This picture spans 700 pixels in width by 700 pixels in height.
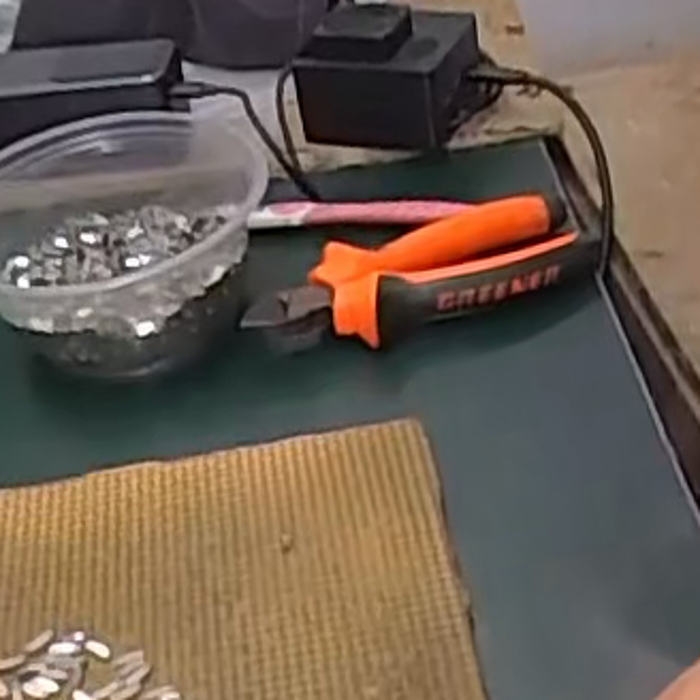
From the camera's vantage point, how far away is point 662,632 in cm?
38.7

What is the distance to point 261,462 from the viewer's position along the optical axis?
0.457 m

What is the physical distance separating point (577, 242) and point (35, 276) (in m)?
0.235

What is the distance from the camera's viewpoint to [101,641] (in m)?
0.396

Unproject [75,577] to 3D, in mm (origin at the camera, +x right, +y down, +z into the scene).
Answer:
(-93, 78, 424)

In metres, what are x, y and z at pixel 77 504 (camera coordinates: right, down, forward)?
(-0.098, 0.056, 0.451)

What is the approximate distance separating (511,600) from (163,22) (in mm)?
465

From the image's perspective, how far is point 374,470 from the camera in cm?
44.6

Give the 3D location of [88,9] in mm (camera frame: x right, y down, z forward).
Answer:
(-152, -198, 747)

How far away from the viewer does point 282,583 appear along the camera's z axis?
0.408m

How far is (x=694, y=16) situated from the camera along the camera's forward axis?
85.4 cm

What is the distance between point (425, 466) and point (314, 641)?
87mm

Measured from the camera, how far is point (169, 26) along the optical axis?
0.733 m

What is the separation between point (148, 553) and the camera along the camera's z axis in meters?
0.427

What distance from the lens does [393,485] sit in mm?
437

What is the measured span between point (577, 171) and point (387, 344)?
0.563ft
